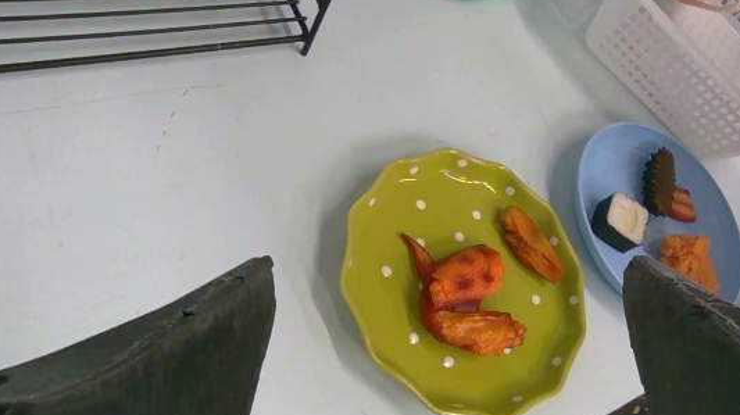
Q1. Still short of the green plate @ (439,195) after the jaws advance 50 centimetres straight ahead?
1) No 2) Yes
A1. 1

